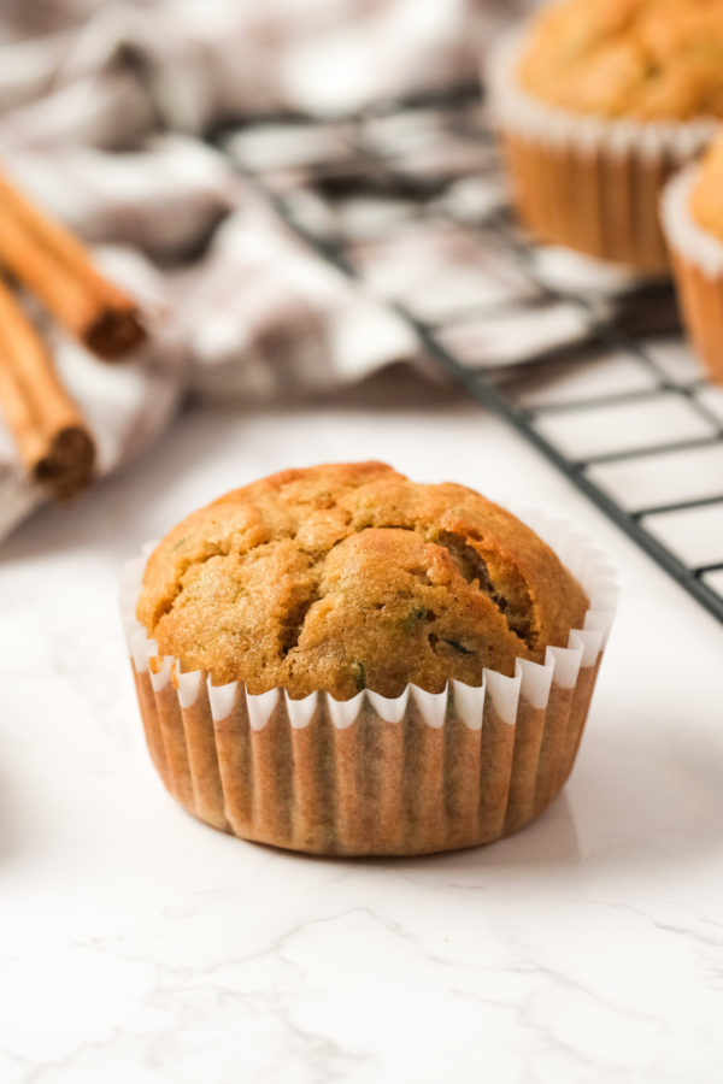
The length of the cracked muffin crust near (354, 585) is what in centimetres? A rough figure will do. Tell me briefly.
The longest side of the cracked muffin crust near (354, 585) is approximately 6 cm.
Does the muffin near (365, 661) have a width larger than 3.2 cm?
yes
